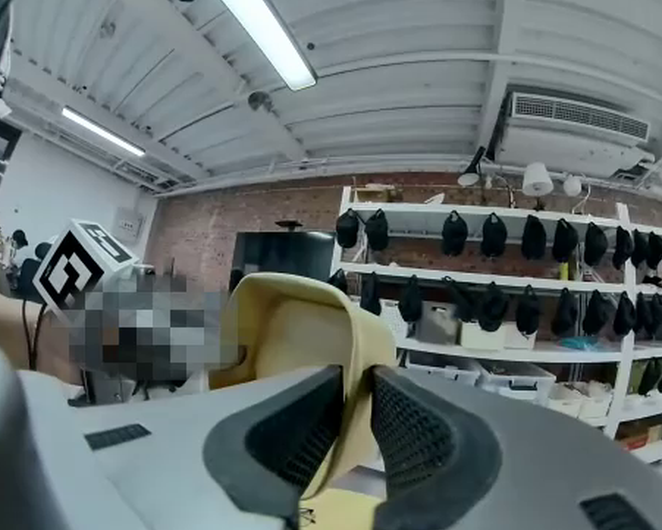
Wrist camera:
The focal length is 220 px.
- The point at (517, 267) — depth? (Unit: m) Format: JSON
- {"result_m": 1.5}
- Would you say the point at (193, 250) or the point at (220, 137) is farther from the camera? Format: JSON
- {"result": "point at (193, 250)"}
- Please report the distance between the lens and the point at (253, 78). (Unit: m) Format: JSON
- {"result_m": 1.6}
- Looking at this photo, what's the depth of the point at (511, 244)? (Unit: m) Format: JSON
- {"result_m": 1.6}
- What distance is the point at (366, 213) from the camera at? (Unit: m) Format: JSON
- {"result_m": 1.5}
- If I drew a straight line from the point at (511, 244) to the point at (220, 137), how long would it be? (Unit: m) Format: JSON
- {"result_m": 3.6}
